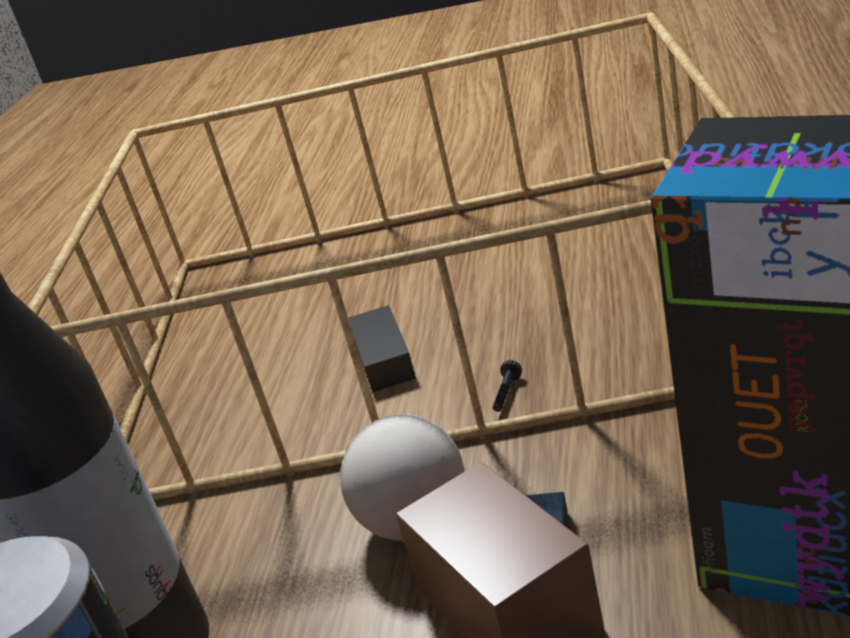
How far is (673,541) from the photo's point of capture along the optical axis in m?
0.451

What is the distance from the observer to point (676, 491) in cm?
47.7

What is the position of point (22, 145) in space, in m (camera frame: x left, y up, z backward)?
(0.435, 0.187, -1.146)

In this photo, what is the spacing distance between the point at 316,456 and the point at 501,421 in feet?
0.318

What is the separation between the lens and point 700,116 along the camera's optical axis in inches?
32.20

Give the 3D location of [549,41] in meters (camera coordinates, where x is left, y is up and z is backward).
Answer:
(-0.083, 0.184, -0.705)

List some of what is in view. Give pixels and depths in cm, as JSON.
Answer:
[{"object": "block", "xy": [499, 562], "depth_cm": 39.9}]

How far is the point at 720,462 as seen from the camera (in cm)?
38.5

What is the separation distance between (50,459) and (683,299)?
0.229 m

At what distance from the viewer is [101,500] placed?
399mm

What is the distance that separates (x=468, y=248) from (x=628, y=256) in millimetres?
210

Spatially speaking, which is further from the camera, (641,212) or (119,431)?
(641,212)

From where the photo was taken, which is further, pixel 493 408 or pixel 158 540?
pixel 493 408

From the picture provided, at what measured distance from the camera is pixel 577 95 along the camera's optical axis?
912 mm

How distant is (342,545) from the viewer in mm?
495

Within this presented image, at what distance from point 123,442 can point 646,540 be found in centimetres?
22.2

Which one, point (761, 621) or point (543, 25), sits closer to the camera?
point (761, 621)

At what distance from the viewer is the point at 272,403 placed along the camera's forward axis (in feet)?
2.001
